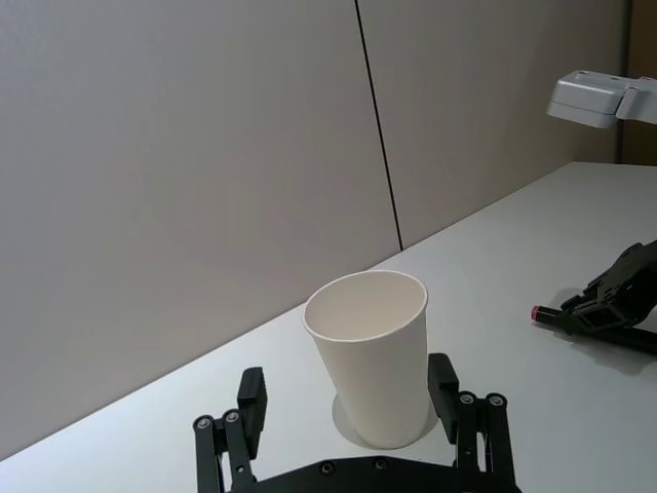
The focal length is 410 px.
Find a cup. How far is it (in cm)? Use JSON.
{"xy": [370, 370], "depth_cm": 25.1}
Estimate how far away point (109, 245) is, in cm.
38.7
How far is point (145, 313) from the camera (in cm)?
41.8
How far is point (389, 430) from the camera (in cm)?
28.1
